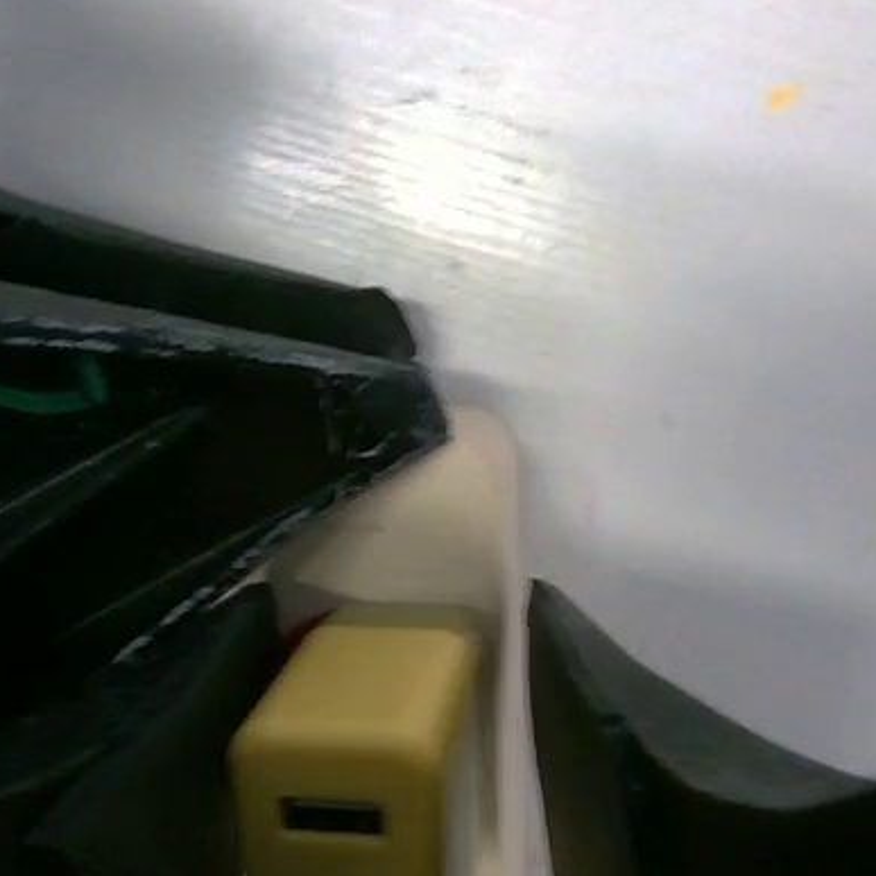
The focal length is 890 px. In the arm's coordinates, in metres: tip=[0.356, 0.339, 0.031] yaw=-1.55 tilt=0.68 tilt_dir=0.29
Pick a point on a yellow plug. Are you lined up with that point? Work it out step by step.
Yellow plug: at (361, 806)
Going straight down, the gripper lands at: (396, 606)
Error right in the image ≈ 0.006 m (measured parallel to the ground, though from here the point appears left of the landing spot)
Error up in the image ≈ -0.012 m
Image right, in the arm's axes = (cos(yaw), sin(yaw)) = (cos(-1.55), sin(-1.55)) = (0.021, -1.000)
Image up, in the arm's axes = (-sin(yaw), cos(yaw)) = (1.000, 0.021)
Move = error right × image right + error up × image up = 0.006 × (0.021, -1.000) + (-0.012) × (1.000, 0.021) = (-0.012, -0.006) m
New position = tip + move = (0.356, 0.339) + (-0.012, -0.006) = (0.344, 0.333) m
Length of the move = √((-0.012)² + (-0.006)²) = 0.013 m
Lined up (within 0.02 m)? 0.013 < 0.02, so yes
